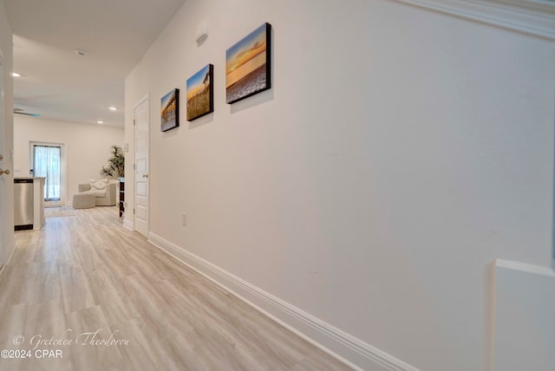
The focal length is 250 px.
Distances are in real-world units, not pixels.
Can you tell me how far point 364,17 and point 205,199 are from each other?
170cm

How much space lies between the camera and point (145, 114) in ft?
11.6

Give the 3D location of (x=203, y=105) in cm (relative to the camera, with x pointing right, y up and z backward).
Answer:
(-65, 70, -216)

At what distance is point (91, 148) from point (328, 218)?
31.3 ft

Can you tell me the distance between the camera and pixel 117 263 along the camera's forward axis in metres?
2.34

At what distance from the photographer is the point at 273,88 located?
150 cm

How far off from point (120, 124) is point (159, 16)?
6.69 metres

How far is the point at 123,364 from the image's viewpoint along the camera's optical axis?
1082 millimetres

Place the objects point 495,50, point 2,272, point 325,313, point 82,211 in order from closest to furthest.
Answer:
point 495,50 < point 325,313 < point 2,272 < point 82,211

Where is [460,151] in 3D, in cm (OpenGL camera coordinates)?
(62, 11, -83)

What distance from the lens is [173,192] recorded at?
270cm

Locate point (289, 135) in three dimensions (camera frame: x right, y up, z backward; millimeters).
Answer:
(67, 285, -1408)

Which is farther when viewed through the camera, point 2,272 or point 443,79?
point 2,272

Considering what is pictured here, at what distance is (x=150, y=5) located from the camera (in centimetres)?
257

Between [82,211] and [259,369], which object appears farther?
[82,211]

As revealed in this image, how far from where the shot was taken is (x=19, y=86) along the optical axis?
487 cm

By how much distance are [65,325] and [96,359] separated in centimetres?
42

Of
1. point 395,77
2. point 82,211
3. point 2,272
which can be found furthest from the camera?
point 82,211

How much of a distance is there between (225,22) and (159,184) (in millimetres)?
1960

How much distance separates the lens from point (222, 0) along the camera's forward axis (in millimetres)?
1970

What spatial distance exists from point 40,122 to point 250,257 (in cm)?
925

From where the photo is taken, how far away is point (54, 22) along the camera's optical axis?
287 centimetres

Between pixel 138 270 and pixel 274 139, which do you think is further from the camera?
pixel 138 270
